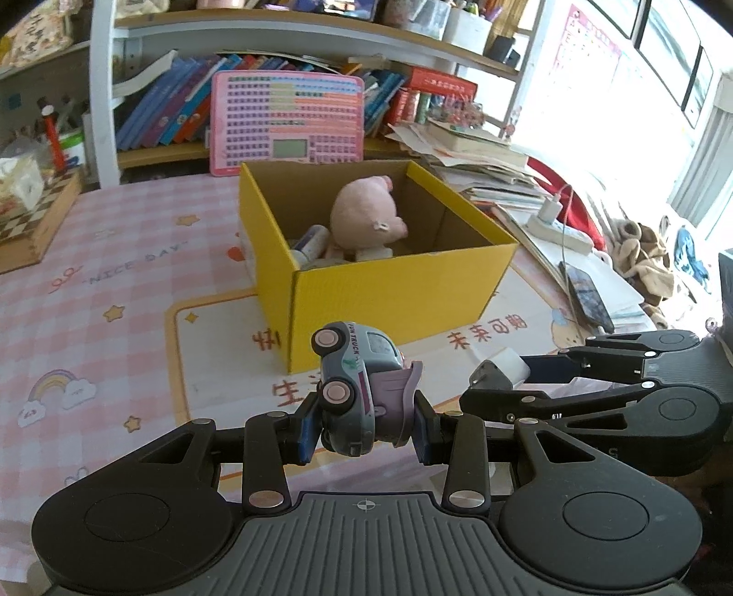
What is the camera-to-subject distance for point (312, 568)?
0.043m

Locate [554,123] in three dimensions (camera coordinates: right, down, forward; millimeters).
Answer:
(814, -849, 1168)

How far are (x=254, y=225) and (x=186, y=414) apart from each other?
0.188 metres

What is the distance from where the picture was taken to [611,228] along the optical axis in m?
1.338

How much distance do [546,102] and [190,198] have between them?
1.384 m

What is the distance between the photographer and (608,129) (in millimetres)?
1288

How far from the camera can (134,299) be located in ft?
1.059

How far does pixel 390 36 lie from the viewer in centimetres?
56.6

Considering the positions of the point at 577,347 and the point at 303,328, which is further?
the point at 303,328

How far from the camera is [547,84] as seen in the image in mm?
1019

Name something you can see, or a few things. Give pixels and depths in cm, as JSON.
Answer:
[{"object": "pink keyboard toy", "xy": [287, 122], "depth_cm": 58.7}, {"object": "grey-blue toy truck", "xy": [355, 390], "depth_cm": 12.7}, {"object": "bench", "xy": [114, 275], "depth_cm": 34.1}]

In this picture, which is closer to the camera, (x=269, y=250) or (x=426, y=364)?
(x=269, y=250)

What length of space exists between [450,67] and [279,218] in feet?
2.875

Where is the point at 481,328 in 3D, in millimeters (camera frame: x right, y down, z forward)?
(139, 14, 408)

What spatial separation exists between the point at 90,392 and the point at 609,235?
1866 millimetres

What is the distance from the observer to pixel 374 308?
290 millimetres

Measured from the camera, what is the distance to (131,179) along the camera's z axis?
530 millimetres

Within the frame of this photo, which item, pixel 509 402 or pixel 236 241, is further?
pixel 236 241
